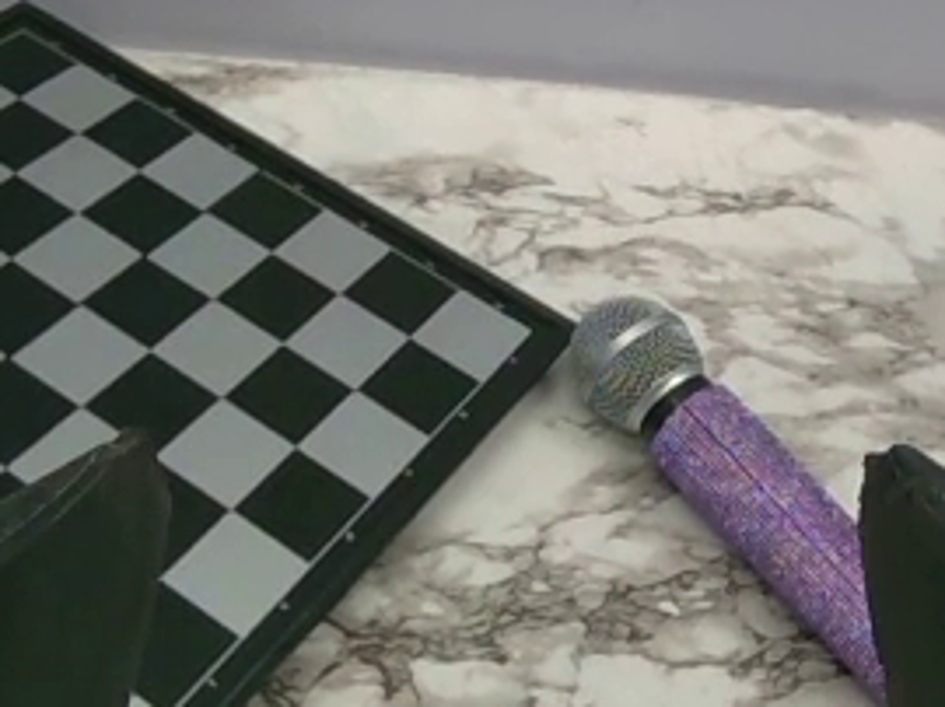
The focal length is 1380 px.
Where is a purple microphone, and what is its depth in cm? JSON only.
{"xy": [638, 362], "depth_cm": 53.6}
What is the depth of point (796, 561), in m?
0.50
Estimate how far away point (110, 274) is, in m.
0.55
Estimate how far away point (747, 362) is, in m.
0.61
